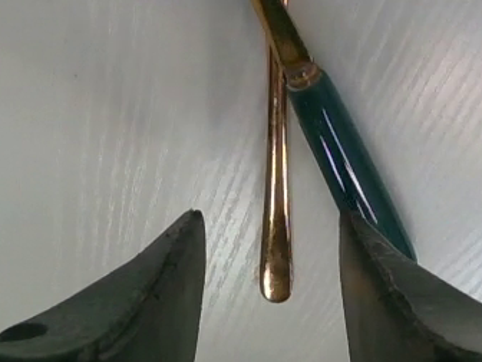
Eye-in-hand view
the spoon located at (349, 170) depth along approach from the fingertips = 0.009 m
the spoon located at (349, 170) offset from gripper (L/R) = 0.021 m right
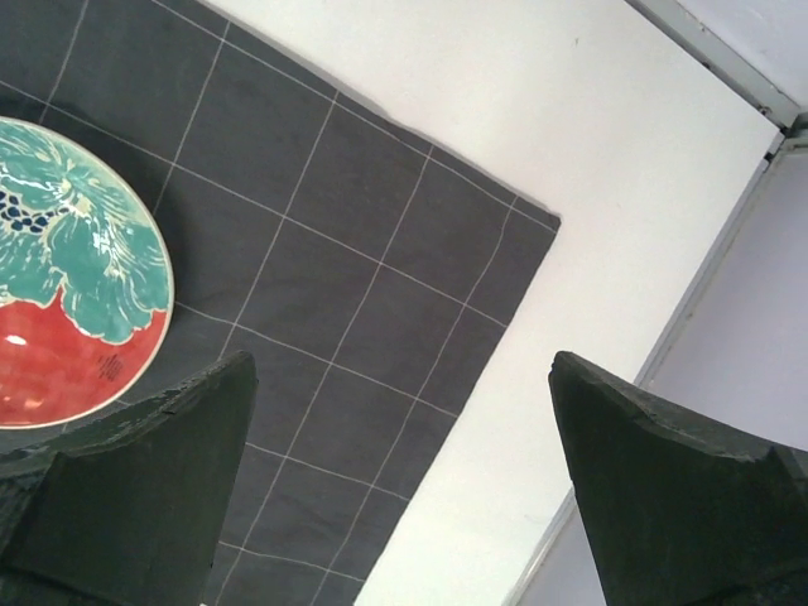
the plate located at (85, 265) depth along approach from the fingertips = 0.165 m
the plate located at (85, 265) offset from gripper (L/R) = 0.233 m left
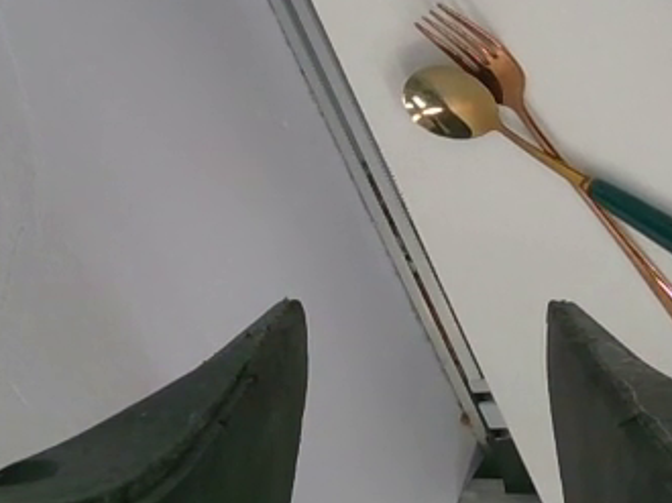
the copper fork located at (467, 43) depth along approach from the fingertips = 0.228 m
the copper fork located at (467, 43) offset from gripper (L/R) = 0.019 m right
